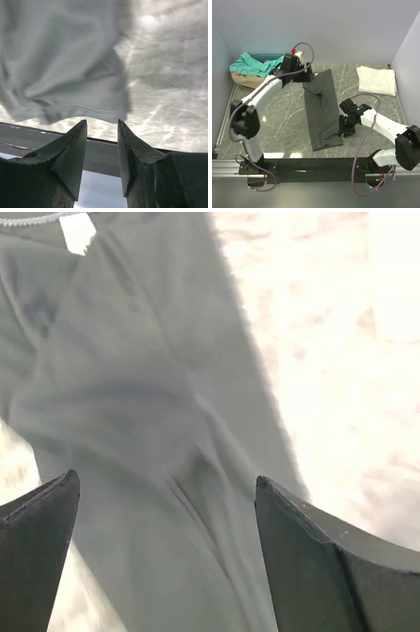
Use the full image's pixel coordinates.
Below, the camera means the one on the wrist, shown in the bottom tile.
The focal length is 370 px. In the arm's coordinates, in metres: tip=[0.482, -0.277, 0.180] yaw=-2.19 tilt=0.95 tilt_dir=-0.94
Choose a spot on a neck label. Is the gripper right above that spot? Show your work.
Neck label: at (76, 231)
Going straight down, the gripper lands at: (95, 462)
Error right in the image ≈ -0.018 m
Error up in the image ≈ 0.172 m
Image right, in the arm's axes = (cos(yaw), sin(yaw)) = (cos(-2.19), sin(-2.19)) = (-0.580, -0.814)
Image up, in the arm's axes = (-sin(yaw), cos(yaw)) = (0.814, -0.580)
Move = error right · image right + error up · image up = -0.018 · (-0.580, -0.814) + 0.172 · (0.814, -0.580) = (0.150, -0.085) m
Goal = tip + move = (0.482, -0.277) + (0.150, -0.085) = (0.632, -0.362) m
Distance to move = √(0.150² + (-0.085)²) = 0.172 m
Lined up (within 0.02 m)? 0.172 ≥ 0.02, so no
